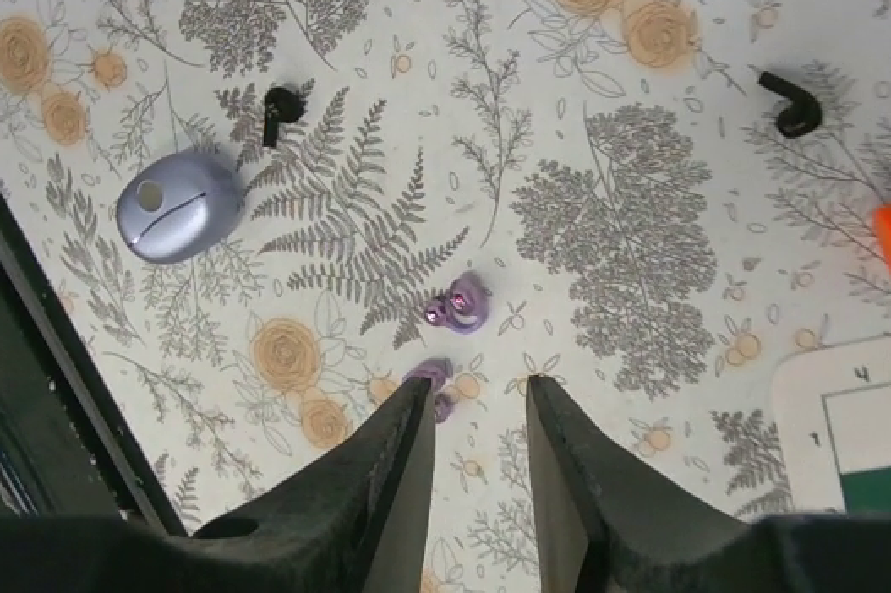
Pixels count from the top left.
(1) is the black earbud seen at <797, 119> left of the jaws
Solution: no
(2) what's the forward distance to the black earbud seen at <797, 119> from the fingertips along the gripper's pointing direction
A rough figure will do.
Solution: Along the tool axis, the black earbud seen at <797, 119> sits beyond the tool tip by 7 in.
